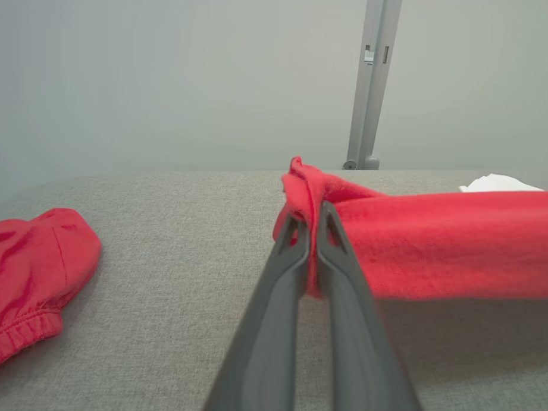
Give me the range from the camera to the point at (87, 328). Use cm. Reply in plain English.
The camera sees the point at (87, 328) at a depth of 21.4 centimeters.
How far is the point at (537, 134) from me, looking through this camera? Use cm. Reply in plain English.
In camera coordinates, the point at (537, 134) has a depth of 67.9 centimeters.
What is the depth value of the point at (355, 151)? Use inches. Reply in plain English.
The camera sees the point at (355, 151) at a depth of 27.7 inches.
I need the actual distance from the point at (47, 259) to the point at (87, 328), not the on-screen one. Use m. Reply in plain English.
A straight line from the point at (47, 259) to the point at (87, 328) would be 0.058 meters long.
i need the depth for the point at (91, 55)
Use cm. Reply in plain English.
From where the picture was taken, the point at (91, 55) is about 57.5 centimeters away.
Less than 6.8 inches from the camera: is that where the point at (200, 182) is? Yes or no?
no
